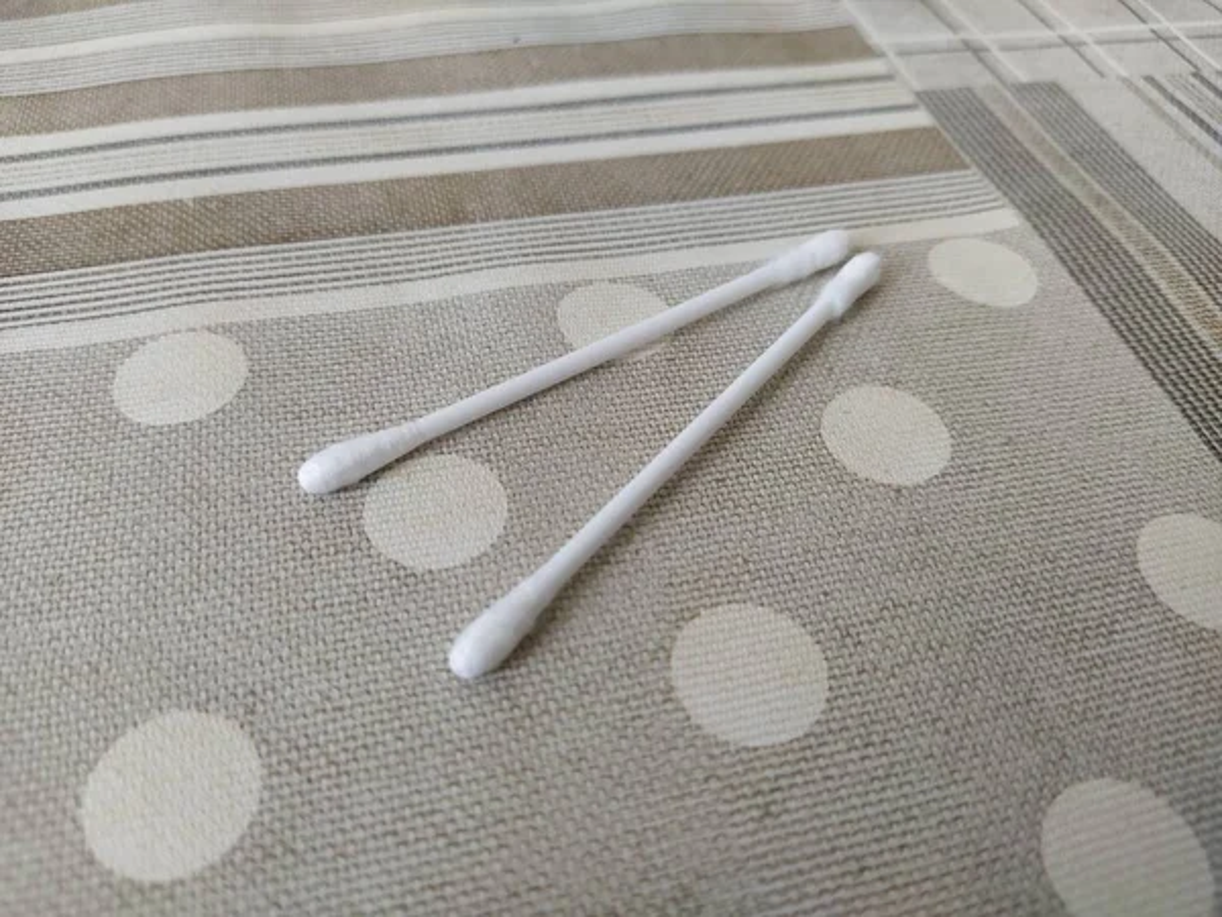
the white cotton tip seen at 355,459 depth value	15 cm
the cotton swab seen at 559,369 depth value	16 cm
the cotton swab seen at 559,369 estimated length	7 cm
